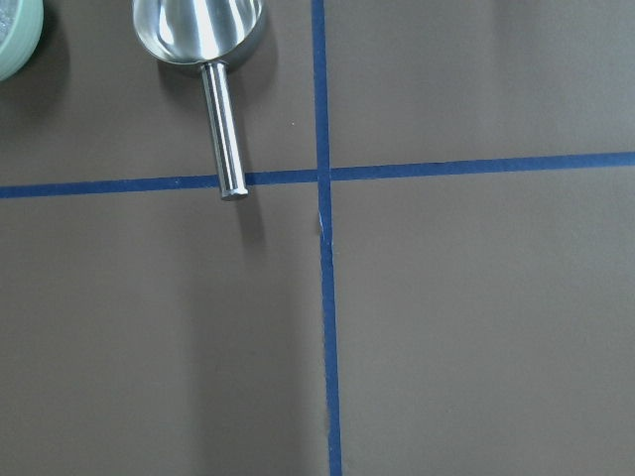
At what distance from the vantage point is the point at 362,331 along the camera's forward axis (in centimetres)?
35.8

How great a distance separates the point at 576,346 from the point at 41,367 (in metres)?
0.43

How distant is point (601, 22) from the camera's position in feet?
1.11

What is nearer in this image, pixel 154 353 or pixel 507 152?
pixel 507 152

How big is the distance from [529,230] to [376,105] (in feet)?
0.49

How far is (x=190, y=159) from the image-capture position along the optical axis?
367 mm

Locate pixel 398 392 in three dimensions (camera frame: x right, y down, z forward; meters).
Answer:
(0.062, 0.121, 0.357)

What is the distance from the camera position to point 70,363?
379 mm

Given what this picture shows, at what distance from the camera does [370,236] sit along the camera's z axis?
356 millimetres

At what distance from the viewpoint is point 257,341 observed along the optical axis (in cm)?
36.5

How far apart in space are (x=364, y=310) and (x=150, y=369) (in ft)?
0.59

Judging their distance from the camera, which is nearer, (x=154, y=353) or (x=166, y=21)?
(x=166, y=21)

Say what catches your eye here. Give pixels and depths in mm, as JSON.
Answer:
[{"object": "steel scoop", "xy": [198, 25], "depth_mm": 339}]

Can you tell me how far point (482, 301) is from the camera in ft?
1.15

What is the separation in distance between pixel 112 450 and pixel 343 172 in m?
0.30

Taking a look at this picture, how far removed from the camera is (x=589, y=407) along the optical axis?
13.55 inches

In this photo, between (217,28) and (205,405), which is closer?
(217,28)

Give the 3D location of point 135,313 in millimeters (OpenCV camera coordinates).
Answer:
(-149, 63, 374)
